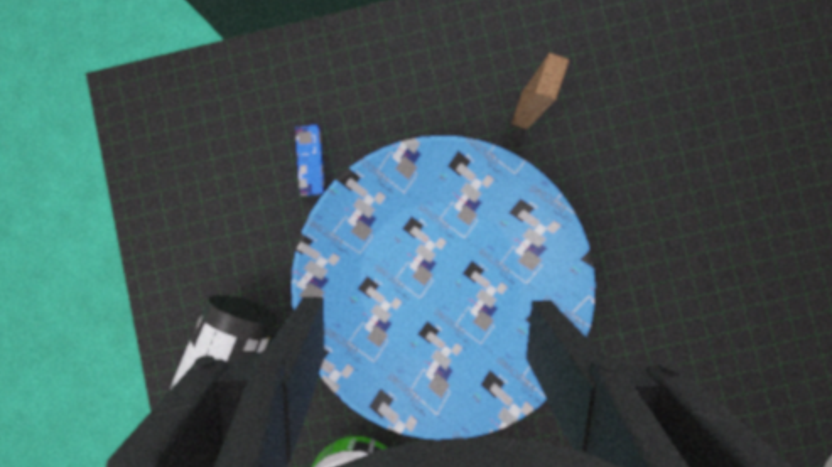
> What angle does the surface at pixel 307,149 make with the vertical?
90°
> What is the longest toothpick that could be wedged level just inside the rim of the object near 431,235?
9.6 inches
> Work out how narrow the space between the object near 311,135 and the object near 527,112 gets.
6.9 inches
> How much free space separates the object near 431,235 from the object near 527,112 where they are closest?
1.3 inches
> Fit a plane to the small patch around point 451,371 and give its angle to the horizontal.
28°
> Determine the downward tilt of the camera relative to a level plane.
89°
